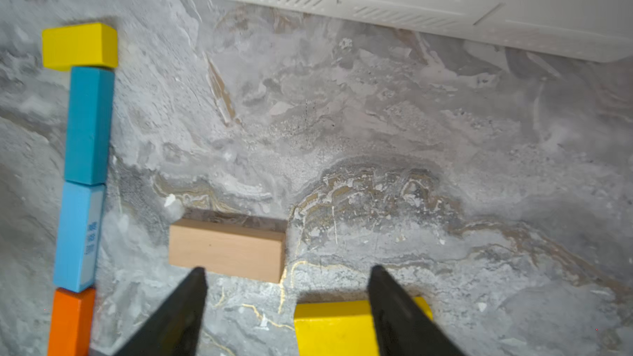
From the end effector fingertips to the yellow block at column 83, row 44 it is 23.8 centimetres.
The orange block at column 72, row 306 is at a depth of 20.6 centimetres.
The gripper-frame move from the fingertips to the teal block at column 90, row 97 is 16.7 centimetres to the left, 3.4 centimetres up and 12.9 centimetres forward.
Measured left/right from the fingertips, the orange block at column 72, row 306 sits 19.1 centimetres to the left.
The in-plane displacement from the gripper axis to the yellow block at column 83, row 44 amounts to 17.3 centimetres to the left and 7.1 centimetres up.
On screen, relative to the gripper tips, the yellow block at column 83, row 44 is higher.
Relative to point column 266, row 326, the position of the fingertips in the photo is higher.
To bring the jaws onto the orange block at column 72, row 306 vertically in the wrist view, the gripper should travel 12.1 centimetres down.
